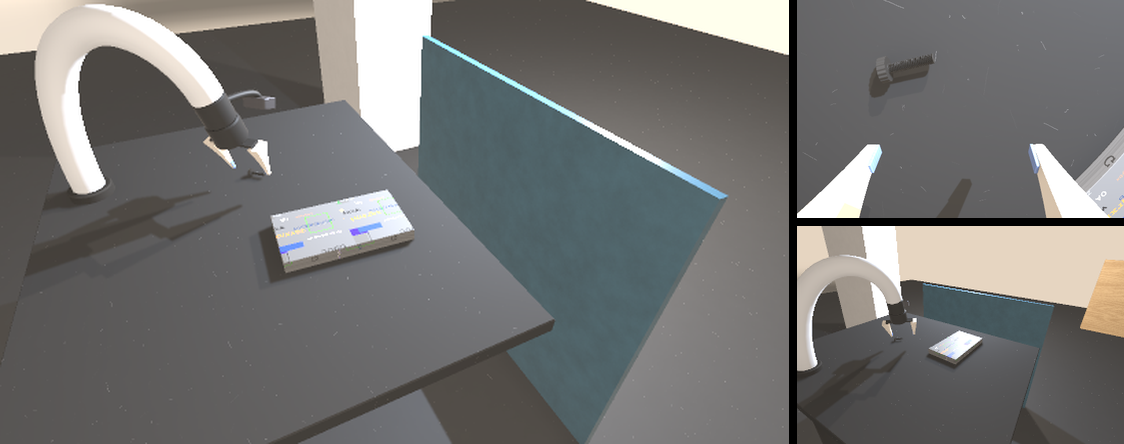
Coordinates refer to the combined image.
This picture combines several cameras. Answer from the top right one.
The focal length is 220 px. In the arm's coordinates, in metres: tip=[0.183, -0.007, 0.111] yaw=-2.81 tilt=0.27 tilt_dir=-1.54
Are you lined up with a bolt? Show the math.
Bolt: at (889, 68)
Going straight down, the gripper lands at: (952, 119)
Gap right in the picture ~ -0.044 m
Gap up in the picture ~ 0.044 m
Picture right, in the arm's axes = (cos(yaw), sin(yaw)) = (cos(-2.81), sin(-2.81)) = (-0.946, -0.326)
Picture up, in the arm's axes = (-sin(yaw), cos(yaw)) = (0.326, -0.946)
Move = gap right * picture right + gap up * picture up = -0.044 * (-0.946, -0.326) + 0.044 * (0.326, -0.946) = (0.056, -0.027) m
Goal = tip + move = (0.183, -0.007) + (0.056, -0.027) = (0.239, -0.034) m
Distance to move = sqrt(0.056**2 + (-0.027)**2) = 0.062 m
Lined up (within 0.02 m)? 0.062 >= 0.02, so no
